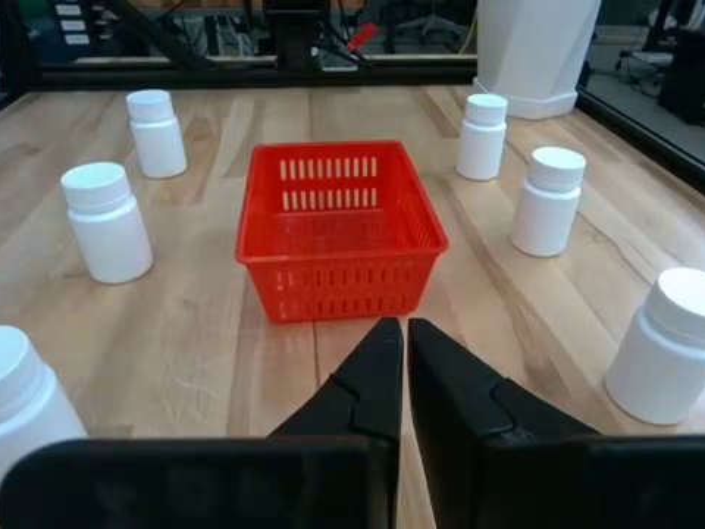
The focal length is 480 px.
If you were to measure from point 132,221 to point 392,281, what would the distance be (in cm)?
17.0

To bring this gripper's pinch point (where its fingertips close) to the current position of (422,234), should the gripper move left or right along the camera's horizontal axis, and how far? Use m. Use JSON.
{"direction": "right", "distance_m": 0.028}

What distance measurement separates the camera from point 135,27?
2.029 feet

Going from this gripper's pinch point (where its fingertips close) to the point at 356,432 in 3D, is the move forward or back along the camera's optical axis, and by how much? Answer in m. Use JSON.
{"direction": "back", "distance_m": 0.050}

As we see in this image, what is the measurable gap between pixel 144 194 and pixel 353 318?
240mm

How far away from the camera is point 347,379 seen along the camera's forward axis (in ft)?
0.245

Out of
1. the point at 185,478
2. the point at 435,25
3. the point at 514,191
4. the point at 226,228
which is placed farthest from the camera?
the point at 435,25

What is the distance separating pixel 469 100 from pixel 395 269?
224mm

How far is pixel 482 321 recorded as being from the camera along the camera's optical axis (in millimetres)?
290

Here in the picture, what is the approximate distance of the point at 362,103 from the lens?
626 mm

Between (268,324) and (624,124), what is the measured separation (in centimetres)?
47.7

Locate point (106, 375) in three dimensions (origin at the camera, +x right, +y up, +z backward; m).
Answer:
(-0.130, -0.059, -0.256)

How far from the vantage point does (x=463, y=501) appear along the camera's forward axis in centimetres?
6.9

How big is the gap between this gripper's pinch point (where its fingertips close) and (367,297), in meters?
0.172

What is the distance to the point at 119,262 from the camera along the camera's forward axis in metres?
0.311

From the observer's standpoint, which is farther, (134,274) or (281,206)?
(281,206)

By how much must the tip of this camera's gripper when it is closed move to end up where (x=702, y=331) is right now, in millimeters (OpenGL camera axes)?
(133, -10, -86)

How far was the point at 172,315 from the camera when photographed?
295mm

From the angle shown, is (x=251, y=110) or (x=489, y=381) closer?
(x=489, y=381)

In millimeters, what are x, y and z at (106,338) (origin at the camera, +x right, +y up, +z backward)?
(-141, -43, -278)

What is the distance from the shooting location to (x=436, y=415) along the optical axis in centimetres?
7.9

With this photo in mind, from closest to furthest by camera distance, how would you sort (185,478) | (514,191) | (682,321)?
(185,478), (682,321), (514,191)

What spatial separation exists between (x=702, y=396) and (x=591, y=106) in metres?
0.456

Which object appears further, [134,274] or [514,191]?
[514,191]

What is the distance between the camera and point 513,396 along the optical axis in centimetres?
6.9

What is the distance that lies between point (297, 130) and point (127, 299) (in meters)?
0.305

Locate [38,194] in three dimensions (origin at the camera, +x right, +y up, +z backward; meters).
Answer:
(-0.269, 0.060, -0.417)
